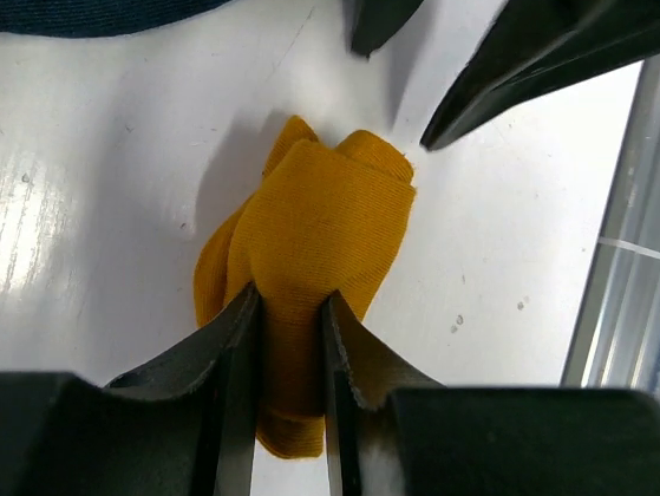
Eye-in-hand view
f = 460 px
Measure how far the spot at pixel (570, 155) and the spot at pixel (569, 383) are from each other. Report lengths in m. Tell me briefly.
It's about 0.124m.
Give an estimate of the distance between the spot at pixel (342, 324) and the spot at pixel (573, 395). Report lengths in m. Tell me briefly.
Around 0.078m.
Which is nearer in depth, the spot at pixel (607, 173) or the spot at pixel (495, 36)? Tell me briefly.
The spot at pixel (495, 36), it seems.
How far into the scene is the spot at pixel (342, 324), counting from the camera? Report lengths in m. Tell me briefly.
Approximately 0.113m.
